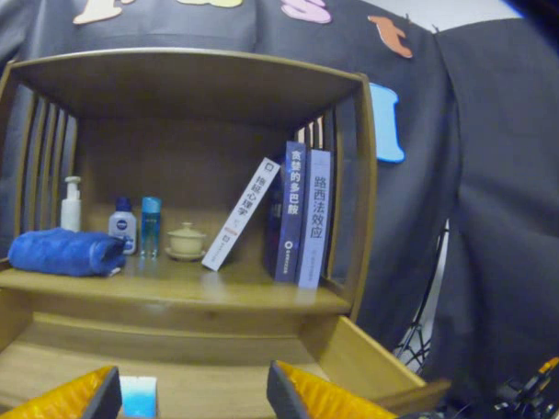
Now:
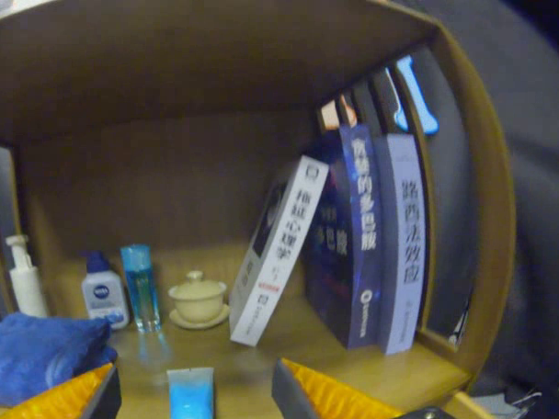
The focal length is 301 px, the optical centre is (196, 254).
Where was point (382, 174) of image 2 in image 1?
[307, 171]
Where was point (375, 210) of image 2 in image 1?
[300, 192]
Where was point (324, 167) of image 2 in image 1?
[277, 165]
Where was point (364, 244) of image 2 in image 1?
[289, 211]
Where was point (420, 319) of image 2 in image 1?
[325, 268]
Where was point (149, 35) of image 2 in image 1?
[192, 76]
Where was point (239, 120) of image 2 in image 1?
[240, 130]
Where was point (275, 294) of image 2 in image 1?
[234, 236]
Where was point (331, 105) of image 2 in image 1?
[303, 128]
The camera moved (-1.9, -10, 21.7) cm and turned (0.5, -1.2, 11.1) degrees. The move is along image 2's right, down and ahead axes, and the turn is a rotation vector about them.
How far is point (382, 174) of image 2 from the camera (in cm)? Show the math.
Same point in image 1: (307, 171)
Lens distortion: too large to triangulate
Depth ≈ 24.3 cm
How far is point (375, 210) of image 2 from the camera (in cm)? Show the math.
Same point in image 1: (300, 192)
Lens distortion: too large to triangulate
Depth ≈ 26.0 cm
